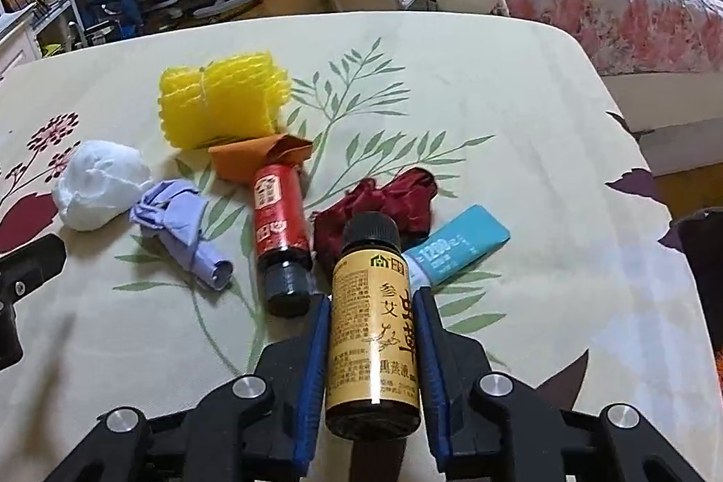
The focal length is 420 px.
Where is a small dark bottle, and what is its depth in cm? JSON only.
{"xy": [373, 365], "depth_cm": 9.3}
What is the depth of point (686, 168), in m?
1.07
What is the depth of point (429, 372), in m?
0.08
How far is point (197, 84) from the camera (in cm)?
21.1
